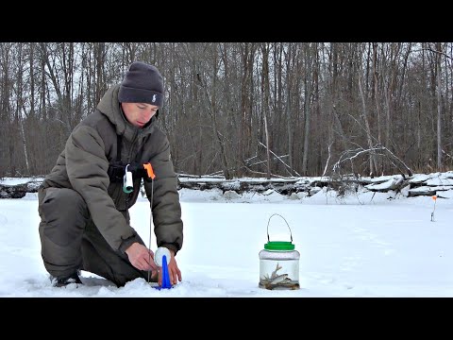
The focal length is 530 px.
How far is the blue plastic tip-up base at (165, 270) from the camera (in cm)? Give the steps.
Edge pixels: (165, 255), (159, 289)
Actual span ≈ 13.5 cm
Apparent span = √((165 - 159)² + (289 - 255)²) = 35 px
Distance = focal length · actual span / apparent span = 530 · 13.5 / 35 = 204.4 cm
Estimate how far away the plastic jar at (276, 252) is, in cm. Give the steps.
Edge pixels: (278, 213), (278, 289)
Actual span ≈ 32.8 cm
Apparent span = 289 - 213 = 76 px
Distance = focal length · actual span / apparent span = 530 · 32.8 / 76 = 228.7 cm
